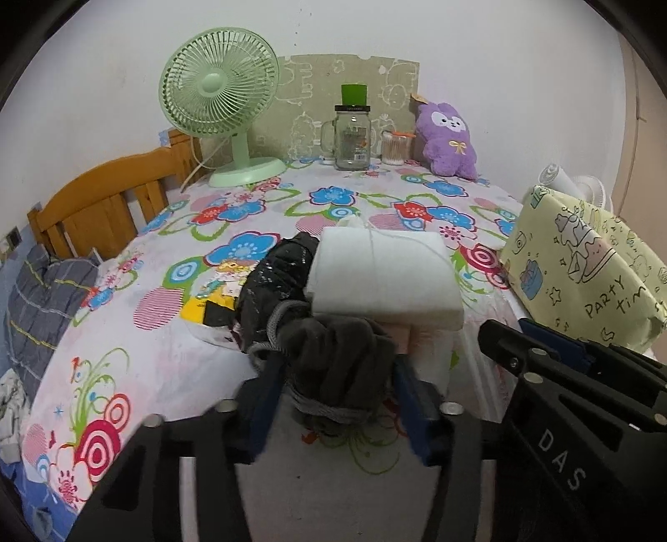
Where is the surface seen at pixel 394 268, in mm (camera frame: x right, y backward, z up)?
(32, -141, 13)

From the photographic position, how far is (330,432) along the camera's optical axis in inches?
4.70

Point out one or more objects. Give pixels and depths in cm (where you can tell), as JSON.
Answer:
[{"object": "purple plush toy", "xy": [448, 142], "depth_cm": 44.9}, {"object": "green fan", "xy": [221, 104], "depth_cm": 30.1}, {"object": "crumpled black plastic bag", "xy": [275, 279], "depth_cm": 15.1}, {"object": "small cotton-swab pot", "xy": [395, 148], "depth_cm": 50.3}, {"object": "worktop", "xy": [167, 367], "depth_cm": 14.8}, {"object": "glass jar", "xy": [352, 138]}]

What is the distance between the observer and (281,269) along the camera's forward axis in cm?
15.9

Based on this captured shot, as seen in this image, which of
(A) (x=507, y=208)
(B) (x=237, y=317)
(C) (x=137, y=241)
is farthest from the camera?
(A) (x=507, y=208)

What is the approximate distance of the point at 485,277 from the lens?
8.65 inches

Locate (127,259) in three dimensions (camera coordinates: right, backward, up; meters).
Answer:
(-0.279, -0.257, 0.042)

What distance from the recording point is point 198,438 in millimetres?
56

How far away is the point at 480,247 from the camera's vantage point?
0.260 m

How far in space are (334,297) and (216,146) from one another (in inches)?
24.40

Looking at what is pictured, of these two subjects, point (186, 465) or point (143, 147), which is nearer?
point (186, 465)

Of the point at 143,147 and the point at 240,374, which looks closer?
the point at 240,374

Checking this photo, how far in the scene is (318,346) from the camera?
0.352ft

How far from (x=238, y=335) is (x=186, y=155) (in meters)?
0.576

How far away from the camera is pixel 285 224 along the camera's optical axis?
0.298 metres

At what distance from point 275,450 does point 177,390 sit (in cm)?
7.7

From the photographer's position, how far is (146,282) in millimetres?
219

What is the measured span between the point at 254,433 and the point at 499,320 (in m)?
0.193
